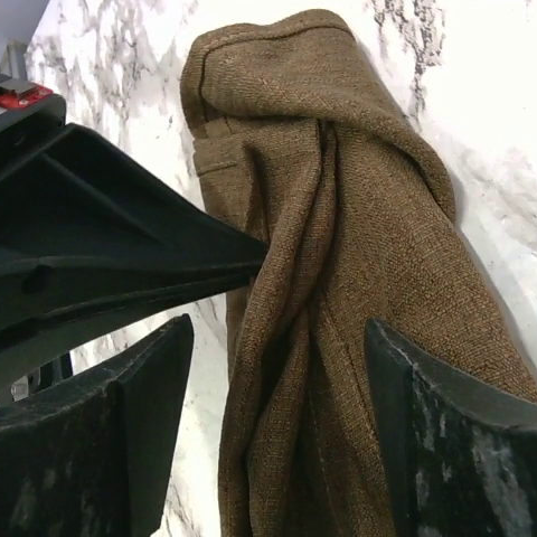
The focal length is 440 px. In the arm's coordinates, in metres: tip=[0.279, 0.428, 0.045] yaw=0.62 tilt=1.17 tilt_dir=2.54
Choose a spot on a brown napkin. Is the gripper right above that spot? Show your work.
Brown napkin: pixel (310, 162)
Spot straight below the gripper: (276, 329)
Offset right in the picture ≈ 0.017 m
Offset up in the picture ≈ 0.055 m
Picture right, in the arm's axes = (cos(yaw), sin(yaw)) = (cos(0.62), sin(0.62)) = (0.814, 0.581)
Picture up, in the arm's axes = (-sin(yaw), cos(yaw)) = (-0.581, 0.814)
Move = offset right * picture right + offset up * picture up = 0.017 * (0.814, 0.581) + 0.055 * (-0.581, 0.814) = (-0.018, 0.055) m
Target = tip + move = (0.279, 0.428) + (-0.018, 0.055) = (0.261, 0.483) m
Length of the move = sqrt((-0.018)^2 + 0.055^2) = 0.058 m
Lined up (within 0.02 m)? 0.058 >= 0.02, so no
